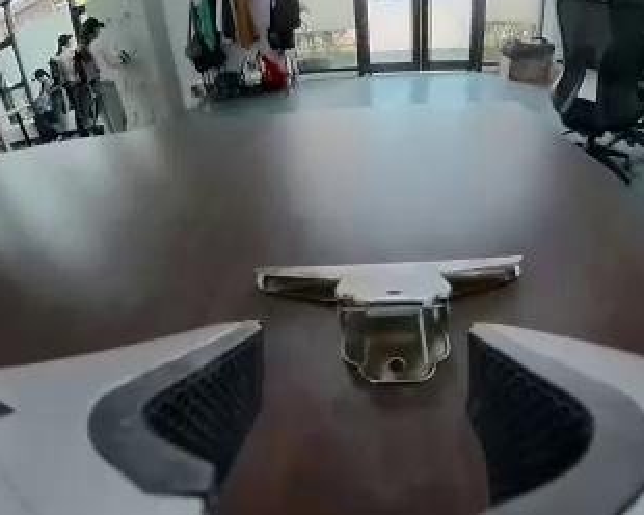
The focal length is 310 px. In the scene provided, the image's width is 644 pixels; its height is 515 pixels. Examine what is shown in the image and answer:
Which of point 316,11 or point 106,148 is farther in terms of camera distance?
point 316,11

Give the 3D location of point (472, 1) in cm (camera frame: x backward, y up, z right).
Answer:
(-278.4, 318.0, 189.8)

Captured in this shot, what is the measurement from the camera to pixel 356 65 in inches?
142.05

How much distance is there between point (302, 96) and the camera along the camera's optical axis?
3.186m

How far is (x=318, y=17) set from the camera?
10.452ft

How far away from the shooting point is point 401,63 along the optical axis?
138.68 inches

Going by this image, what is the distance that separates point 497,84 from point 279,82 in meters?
2.704

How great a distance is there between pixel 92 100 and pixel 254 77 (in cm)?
188.3

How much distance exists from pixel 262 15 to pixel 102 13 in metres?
1.991

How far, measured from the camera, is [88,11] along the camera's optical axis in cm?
257.5

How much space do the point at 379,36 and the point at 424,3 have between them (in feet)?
2.463

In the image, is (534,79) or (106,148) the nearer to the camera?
(106,148)

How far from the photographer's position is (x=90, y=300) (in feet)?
0.778

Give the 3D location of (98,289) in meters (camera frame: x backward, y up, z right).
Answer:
(-0.245, -0.035, -0.186)

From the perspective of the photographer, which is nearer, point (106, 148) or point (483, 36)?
point (106, 148)

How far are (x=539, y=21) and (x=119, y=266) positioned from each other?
16.620ft

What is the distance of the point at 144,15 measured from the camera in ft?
8.687

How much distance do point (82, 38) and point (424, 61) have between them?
4285 mm

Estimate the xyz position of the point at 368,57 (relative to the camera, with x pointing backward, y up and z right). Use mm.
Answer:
(-3505, 2615, 581)

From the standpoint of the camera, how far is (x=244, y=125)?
1.377 feet

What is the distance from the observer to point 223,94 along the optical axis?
3.465 metres
